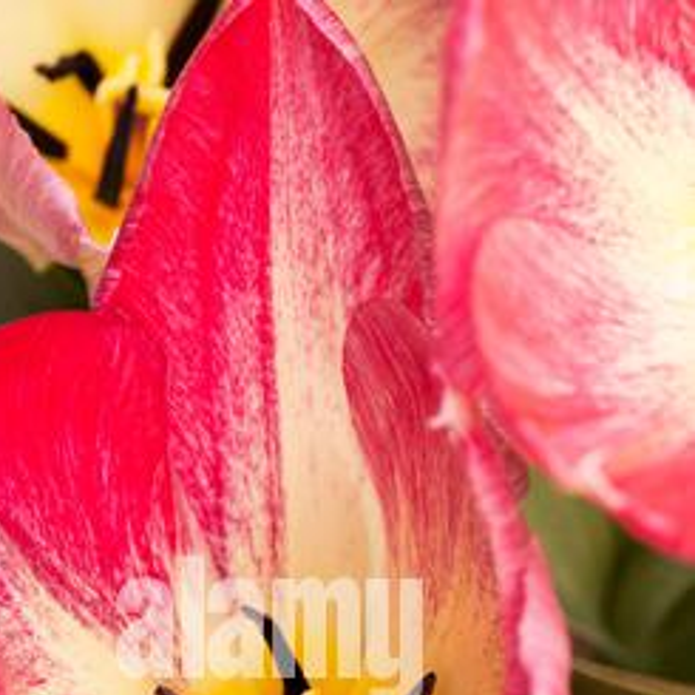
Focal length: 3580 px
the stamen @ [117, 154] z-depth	39 cm
